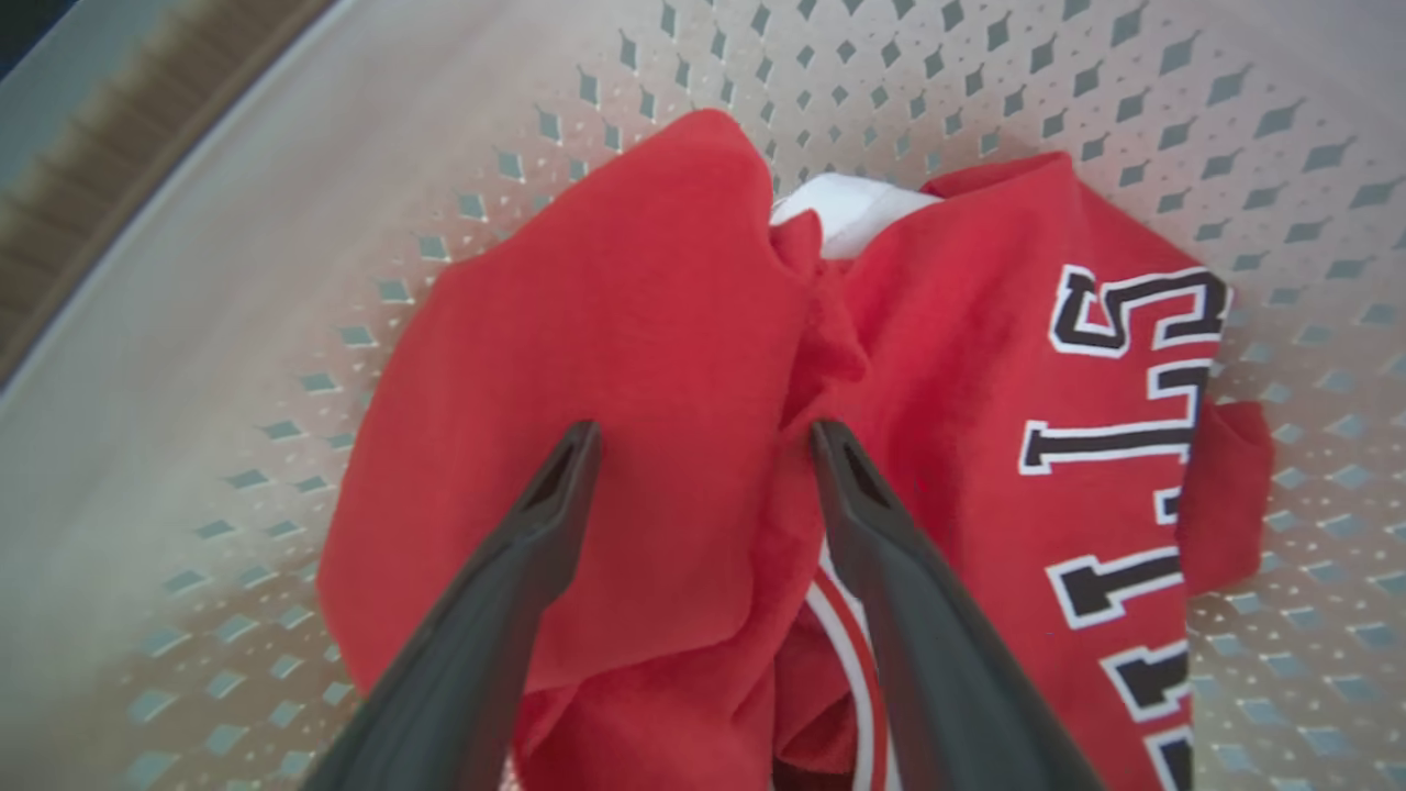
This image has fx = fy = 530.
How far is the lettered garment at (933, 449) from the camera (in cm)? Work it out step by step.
Real size ≈ 23.5 cm
Edge pixels: (353, 449), (1272, 449)
Apparent size = 1272 − 353 = 919 px
Depth = focal length × real size / apparent size = 530 × 23.5 / 919 = 13.6 cm
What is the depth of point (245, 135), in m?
0.084
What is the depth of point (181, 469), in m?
0.104
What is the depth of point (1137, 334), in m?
0.141
